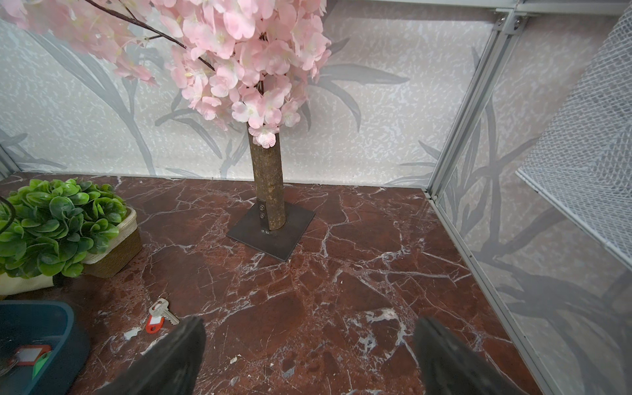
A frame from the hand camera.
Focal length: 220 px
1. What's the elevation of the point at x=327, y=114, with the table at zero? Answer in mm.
161 mm
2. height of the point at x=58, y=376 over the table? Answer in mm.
38 mm
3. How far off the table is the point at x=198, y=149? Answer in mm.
62 mm
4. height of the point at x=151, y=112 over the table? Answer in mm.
150 mm
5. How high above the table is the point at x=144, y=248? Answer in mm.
0 mm
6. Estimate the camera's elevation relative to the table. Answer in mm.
353 mm
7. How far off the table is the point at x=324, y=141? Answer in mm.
96 mm
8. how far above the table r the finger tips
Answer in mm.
254 mm
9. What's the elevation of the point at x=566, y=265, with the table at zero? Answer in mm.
89 mm
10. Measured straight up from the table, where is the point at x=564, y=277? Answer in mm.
73 mm
